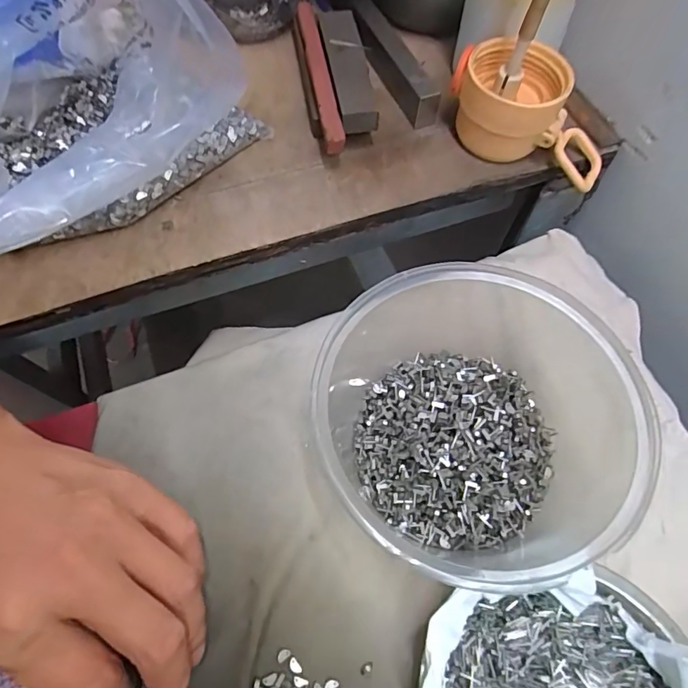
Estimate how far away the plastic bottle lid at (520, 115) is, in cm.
31.9
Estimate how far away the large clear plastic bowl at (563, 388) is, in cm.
23.4
